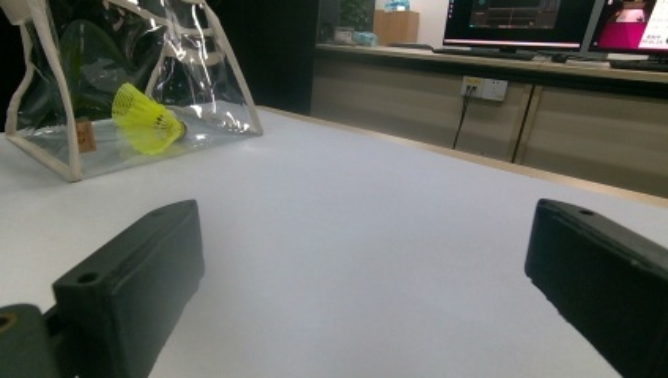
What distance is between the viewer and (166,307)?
70 mm

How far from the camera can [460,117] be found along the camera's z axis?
137.0 cm

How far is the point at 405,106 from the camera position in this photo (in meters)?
1.486

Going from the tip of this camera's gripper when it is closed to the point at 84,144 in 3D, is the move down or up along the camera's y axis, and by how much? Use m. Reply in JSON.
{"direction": "up", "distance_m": 0.052}

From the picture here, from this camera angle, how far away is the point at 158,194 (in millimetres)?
324

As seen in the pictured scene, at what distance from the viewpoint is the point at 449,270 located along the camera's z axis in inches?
9.44

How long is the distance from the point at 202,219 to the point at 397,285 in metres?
0.168

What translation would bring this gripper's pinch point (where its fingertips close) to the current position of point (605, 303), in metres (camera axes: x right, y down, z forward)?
(0.040, 0.014, -0.051)

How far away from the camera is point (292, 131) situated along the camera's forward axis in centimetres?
54.2

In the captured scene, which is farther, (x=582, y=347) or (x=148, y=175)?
(x=148, y=175)

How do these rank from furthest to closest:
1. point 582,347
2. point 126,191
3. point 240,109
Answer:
1. point 240,109
2. point 126,191
3. point 582,347

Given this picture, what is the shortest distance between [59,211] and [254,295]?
20.6cm

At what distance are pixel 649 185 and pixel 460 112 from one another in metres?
0.648

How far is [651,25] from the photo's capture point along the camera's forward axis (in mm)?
1282

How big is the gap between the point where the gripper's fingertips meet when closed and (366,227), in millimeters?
178

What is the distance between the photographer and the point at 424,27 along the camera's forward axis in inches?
124.54

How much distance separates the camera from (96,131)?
379mm

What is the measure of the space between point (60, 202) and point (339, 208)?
9.84 inches

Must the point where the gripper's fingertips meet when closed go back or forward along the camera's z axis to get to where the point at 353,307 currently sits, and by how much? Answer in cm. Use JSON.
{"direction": "forward", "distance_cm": 9.1}

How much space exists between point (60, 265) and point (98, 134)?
20.6 cm

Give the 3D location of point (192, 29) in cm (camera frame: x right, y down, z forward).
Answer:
(-18.9, -21.4, 45.8)

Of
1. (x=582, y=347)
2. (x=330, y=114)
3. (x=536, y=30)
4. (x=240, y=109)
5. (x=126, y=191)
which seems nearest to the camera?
(x=582, y=347)

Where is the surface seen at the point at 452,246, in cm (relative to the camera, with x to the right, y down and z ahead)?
(9.3, 4.5, 26.7)

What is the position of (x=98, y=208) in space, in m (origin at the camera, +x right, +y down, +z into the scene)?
(-0.204, 0.018, 0.295)

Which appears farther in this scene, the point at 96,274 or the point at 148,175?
the point at 148,175

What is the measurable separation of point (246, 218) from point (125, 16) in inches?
12.25

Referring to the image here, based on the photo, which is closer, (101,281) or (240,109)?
(101,281)
